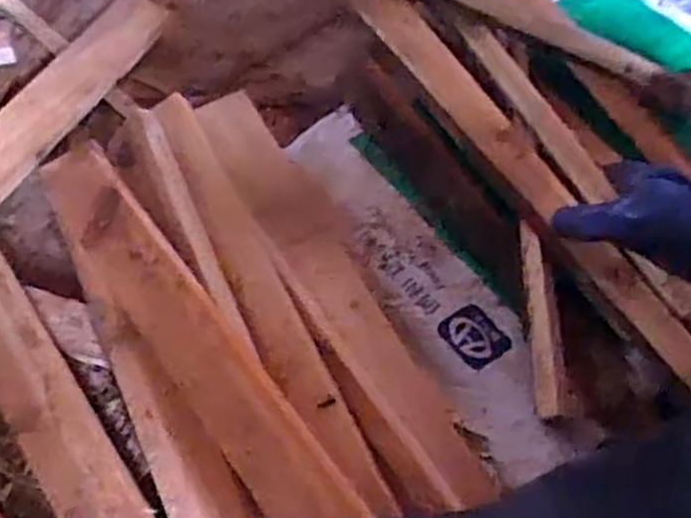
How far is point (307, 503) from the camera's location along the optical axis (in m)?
0.464

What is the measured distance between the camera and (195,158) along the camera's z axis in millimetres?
613

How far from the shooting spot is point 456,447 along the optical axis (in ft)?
1.777

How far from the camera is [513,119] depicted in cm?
64.4

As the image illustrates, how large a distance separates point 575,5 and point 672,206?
33.4cm

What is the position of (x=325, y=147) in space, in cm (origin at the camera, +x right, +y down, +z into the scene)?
(-1.8, -10.0, 68.5)

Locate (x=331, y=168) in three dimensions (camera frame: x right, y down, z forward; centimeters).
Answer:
(-1.3, -7.9, 67.3)

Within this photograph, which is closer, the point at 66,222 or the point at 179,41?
the point at 66,222

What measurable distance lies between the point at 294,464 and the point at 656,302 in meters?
0.297

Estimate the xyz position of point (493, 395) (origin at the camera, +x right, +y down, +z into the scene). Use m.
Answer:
(0.115, 0.107, 0.579)

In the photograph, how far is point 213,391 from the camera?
50.6 cm

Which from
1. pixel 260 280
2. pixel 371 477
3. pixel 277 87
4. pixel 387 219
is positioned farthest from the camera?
pixel 277 87

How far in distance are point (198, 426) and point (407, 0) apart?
43.4 cm

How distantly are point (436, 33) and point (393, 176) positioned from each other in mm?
142

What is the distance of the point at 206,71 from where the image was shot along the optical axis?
763mm

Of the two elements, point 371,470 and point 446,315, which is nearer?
point 371,470

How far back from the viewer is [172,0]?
778 millimetres

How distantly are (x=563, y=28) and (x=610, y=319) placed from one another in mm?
288

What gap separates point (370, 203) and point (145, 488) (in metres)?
0.301

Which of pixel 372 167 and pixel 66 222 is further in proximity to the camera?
pixel 372 167

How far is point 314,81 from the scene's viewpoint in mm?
742

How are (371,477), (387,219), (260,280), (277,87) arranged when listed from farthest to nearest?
(277,87)
(387,219)
(260,280)
(371,477)

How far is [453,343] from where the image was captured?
1.965 feet
